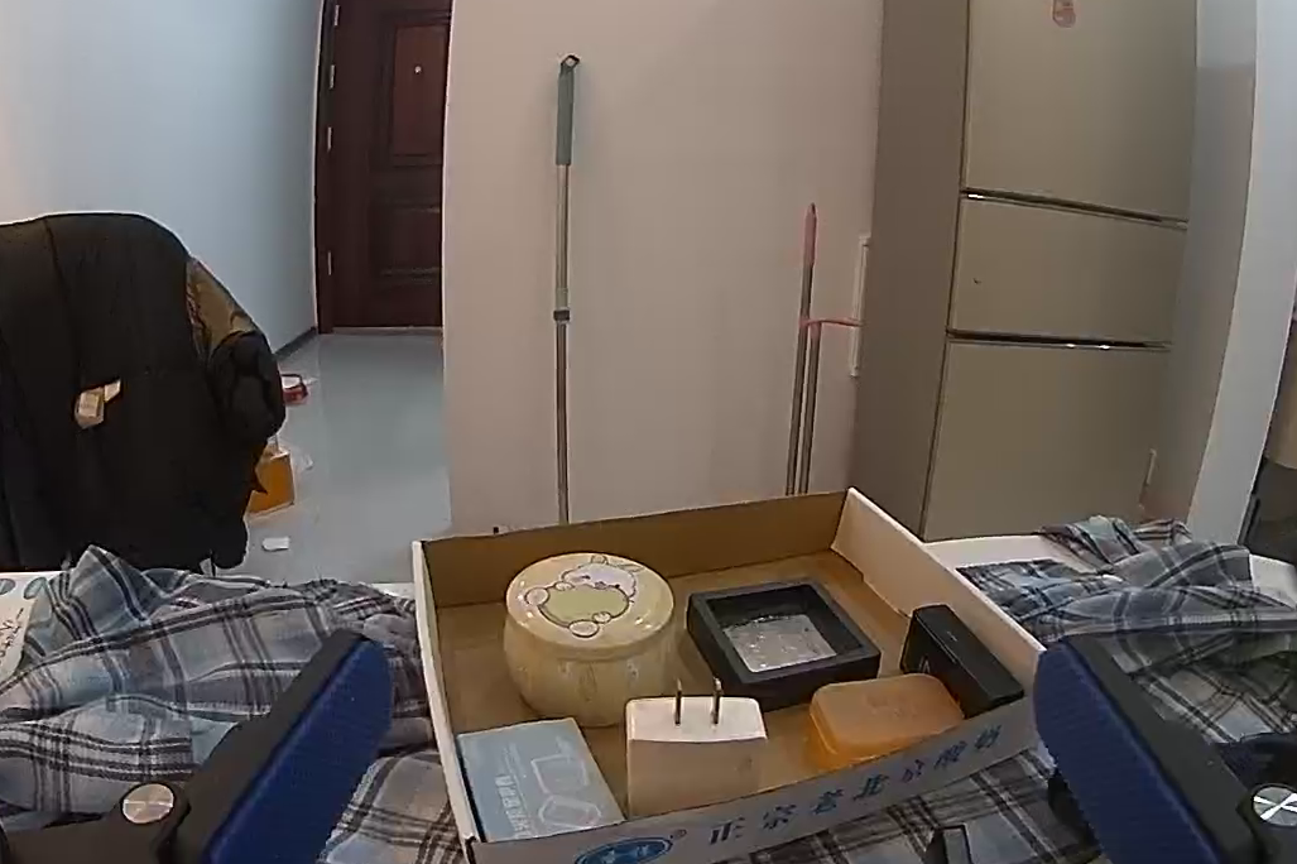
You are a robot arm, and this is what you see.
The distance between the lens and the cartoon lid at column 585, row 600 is 30 centimetres.
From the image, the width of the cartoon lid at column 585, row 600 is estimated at 7 centimetres.
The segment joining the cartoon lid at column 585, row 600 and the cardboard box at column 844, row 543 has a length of 18 centimetres.
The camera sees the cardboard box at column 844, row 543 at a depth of 44 centimetres.
